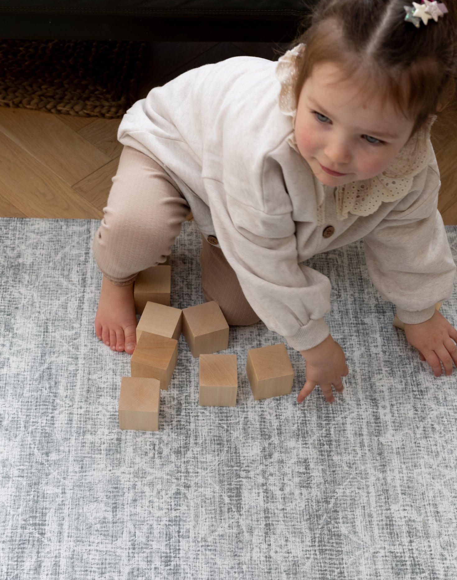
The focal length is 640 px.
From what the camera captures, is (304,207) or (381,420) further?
(381,420)

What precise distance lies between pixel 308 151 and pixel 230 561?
569 millimetres

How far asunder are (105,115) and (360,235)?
73 centimetres

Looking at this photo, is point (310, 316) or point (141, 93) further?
point (141, 93)

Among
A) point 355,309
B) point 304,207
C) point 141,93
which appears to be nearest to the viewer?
point 304,207

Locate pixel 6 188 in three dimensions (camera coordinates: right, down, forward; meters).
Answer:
(-0.45, -0.20, 1.29)

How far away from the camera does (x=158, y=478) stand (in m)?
0.95

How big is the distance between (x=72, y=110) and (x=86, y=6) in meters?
0.27

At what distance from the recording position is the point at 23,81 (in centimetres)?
144

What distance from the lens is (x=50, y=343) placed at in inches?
42.0

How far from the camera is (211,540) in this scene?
2.98 feet

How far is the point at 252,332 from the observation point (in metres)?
1.11

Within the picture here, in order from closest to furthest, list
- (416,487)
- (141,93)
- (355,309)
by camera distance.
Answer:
(416,487) → (355,309) → (141,93)

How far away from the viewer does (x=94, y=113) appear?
1413 millimetres

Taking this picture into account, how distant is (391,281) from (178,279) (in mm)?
379

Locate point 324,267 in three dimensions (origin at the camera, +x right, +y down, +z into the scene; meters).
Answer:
(0.18, -0.04, 1.19)

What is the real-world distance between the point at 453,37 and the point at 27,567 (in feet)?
2.74

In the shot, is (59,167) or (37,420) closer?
(37,420)

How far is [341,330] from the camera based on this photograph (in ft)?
3.67

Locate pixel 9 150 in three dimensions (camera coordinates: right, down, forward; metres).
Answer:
(-0.46, -0.29, 1.35)

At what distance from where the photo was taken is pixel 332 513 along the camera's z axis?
94cm

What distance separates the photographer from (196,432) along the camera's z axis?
0.99m

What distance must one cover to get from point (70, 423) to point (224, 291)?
0.33 metres
